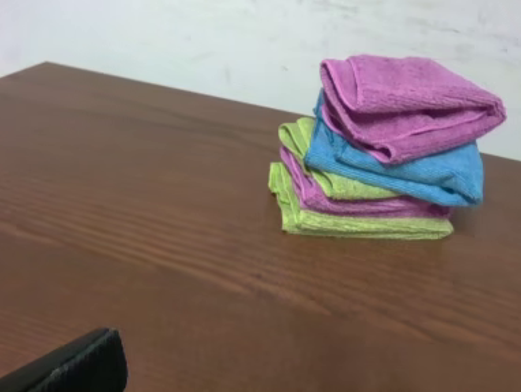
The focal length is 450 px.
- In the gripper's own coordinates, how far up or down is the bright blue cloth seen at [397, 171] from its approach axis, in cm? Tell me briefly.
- It's 7.1cm down.
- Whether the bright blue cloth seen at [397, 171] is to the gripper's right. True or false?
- true
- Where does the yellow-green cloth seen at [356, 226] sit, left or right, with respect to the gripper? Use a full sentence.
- To center on the yellow-green cloth seen at [356, 226], the arm must translate right.
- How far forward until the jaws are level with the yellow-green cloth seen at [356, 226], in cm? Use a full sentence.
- Only counting the approach direction, the yellow-green cloth seen at [356, 226] is forward of the fingertip plane by 27.4cm.
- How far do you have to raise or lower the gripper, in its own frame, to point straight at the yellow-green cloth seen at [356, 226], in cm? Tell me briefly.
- Go 12.5cm down.
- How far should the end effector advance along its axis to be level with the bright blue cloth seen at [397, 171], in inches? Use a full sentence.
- Ignoring sideways offset, the bright blue cloth seen at [397, 171] is ahead of the fingertips along the gripper's pointing direction by 10.6in.
